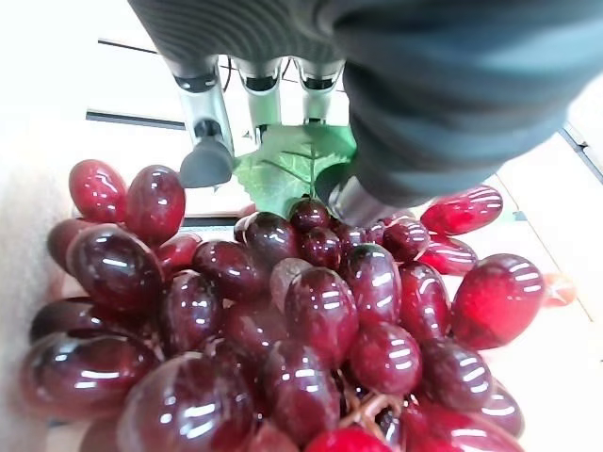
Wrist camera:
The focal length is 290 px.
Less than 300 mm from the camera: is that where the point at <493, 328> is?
Yes.
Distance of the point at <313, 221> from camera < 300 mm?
Yes.
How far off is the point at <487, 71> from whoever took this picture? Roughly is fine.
44 mm.
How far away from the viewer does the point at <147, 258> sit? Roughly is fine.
104 mm.
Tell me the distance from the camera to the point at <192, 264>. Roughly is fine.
120 mm.
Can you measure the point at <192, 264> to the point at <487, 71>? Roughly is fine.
111 mm.
